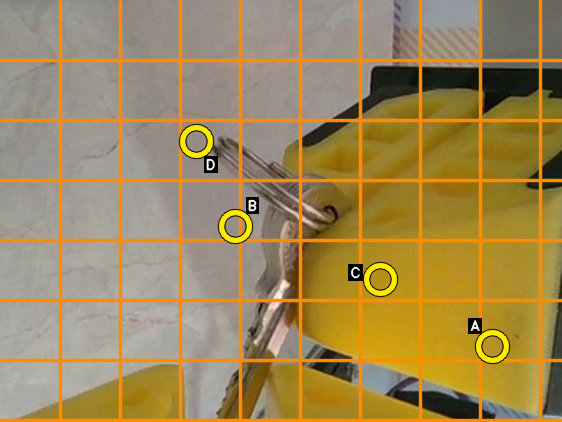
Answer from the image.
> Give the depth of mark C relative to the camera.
Approximately 0.089 m
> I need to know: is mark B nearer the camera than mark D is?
Nope
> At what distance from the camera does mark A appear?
Approximately 0.090 m
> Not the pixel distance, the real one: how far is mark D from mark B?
Approximately 0.076 m
